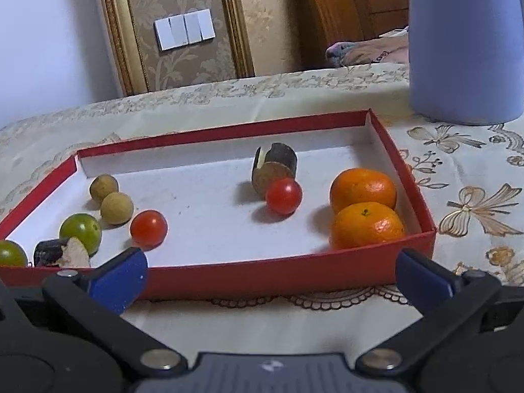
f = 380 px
Operator: how wide would u say the red cherry tomato at pixel column 283, row 197 is
Options: 2.4cm | 1.3cm
Robot: 2.4cm
Operator: What's the range from the camera to the red-rimmed white tray?
Options: 8.6cm | 5.0cm | 14.7cm | 25.2cm
Robot: 25.2cm
Operator: Work out how far the tall lilac kettle is from the camera's viewpoint.
Options: 21.2cm | 55.7cm | 34.3cm
Robot: 34.3cm
